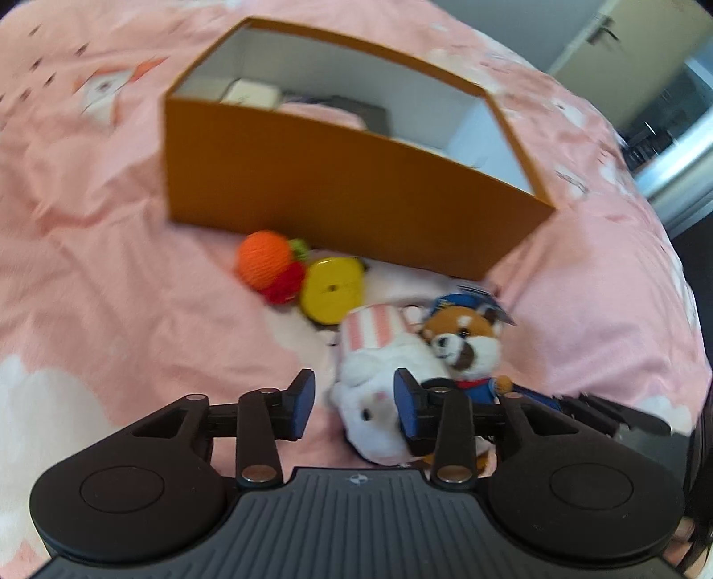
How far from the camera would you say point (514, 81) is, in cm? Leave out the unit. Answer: 59.5
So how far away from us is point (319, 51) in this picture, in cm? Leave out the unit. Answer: 29.3
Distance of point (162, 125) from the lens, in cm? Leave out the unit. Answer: 15.7
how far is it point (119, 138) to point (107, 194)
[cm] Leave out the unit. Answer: 6.9
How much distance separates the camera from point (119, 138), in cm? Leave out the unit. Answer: 22.4
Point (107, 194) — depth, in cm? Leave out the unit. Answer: 20.5
